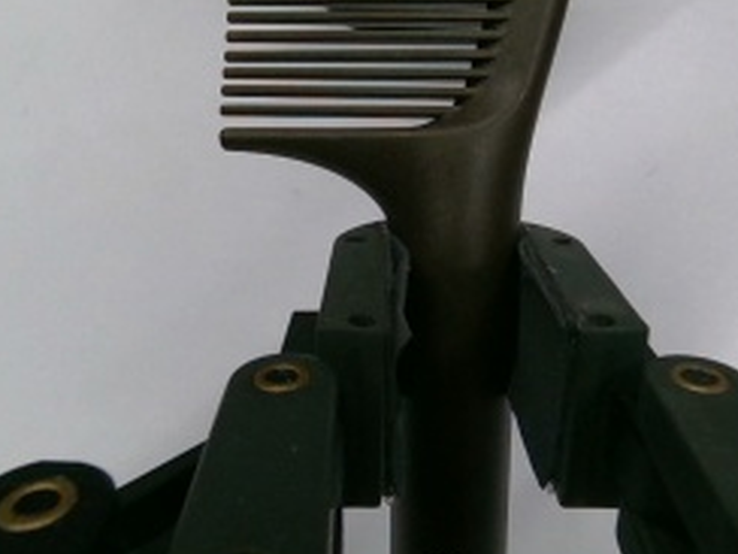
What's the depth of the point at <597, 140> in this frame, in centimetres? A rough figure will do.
21 centimetres.

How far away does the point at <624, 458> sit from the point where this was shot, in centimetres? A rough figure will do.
8 centimetres.

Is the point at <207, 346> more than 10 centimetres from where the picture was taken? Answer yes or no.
Yes.

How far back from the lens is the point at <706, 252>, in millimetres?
183 millimetres.

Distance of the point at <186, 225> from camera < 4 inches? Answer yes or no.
No.

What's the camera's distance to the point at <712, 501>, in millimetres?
55 millimetres.

